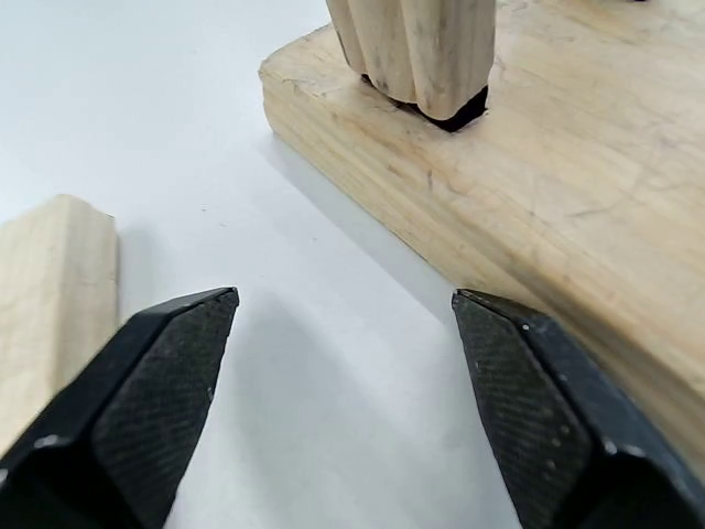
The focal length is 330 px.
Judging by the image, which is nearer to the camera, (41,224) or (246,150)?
(41,224)

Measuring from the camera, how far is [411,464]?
8.1 centimetres

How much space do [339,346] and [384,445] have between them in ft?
0.09

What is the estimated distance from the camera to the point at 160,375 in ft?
0.20

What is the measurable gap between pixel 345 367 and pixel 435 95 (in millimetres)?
77

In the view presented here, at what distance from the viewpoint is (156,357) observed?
0.199ft

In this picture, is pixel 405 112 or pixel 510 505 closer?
pixel 510 505

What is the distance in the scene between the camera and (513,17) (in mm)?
115

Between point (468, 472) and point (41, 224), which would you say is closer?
point (468, 472)

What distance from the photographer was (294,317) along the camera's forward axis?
0.10 m

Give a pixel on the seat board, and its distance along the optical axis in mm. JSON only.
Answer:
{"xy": [528, 220], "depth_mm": 78}

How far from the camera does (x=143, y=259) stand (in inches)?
4.63

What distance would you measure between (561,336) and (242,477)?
0.261ft

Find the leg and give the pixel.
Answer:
[413, 45]

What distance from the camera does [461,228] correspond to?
0.09 meters

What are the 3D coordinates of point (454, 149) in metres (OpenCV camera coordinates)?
(0.028, -0.037, 0.093)

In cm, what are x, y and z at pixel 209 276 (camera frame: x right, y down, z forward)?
(-4.8, -0.2, 11.3)

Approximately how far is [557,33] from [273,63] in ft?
0.32

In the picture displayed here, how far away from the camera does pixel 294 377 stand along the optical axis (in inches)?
3.71
